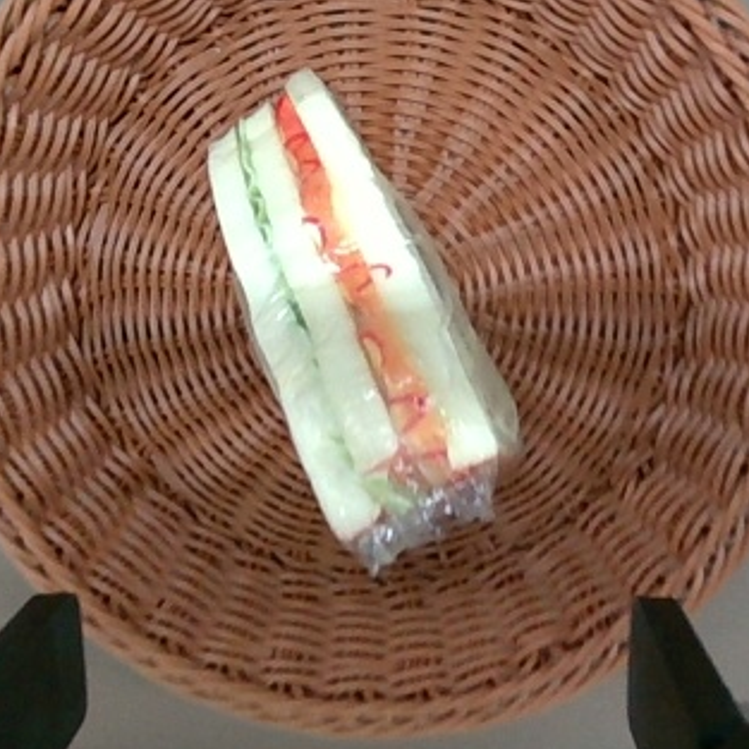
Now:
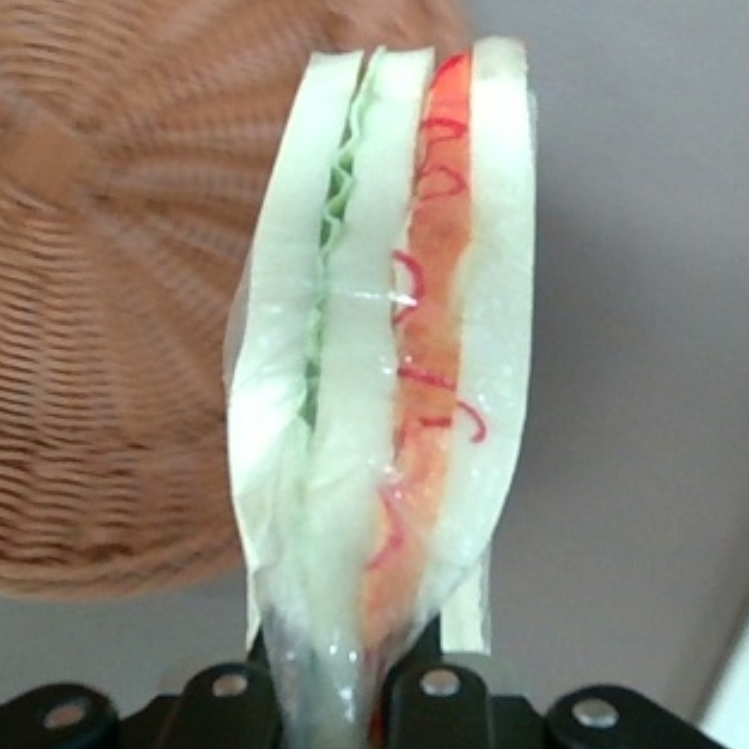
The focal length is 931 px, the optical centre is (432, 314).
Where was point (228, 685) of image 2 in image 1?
on the gripper
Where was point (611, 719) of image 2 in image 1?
on the gripper
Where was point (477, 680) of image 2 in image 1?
on the gripper
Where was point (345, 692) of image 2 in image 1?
moved
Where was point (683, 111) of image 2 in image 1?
out of view
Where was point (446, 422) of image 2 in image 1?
moved
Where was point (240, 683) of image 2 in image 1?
on the gripper
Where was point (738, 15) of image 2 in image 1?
out of view
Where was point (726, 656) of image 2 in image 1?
out of view
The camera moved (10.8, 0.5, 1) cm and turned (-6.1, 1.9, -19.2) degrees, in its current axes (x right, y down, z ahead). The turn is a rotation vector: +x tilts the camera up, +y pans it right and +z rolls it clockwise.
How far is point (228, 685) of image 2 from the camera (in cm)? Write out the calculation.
Match in image 1: it moves with the camera, so can't triangulate
Depth ≈ 11.6 cm
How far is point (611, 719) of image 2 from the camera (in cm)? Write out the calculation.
Match in image 1: it moves with the camera, so can't triangulate
Depth ≈ 10.7 cm
